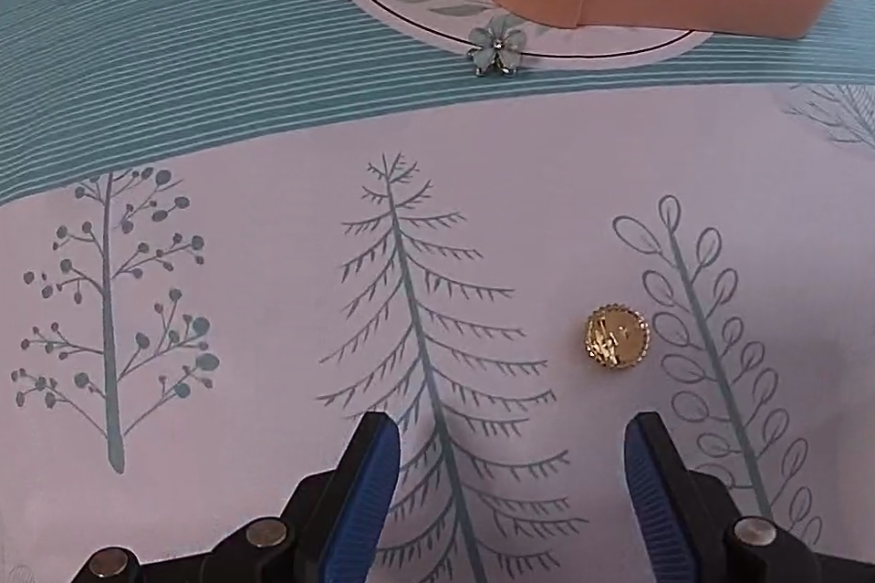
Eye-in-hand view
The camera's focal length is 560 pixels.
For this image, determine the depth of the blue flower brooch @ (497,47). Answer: ~0.195 metres
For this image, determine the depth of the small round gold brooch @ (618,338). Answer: ~0.160 metres
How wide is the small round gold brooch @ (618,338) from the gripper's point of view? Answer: ~0.021 metres
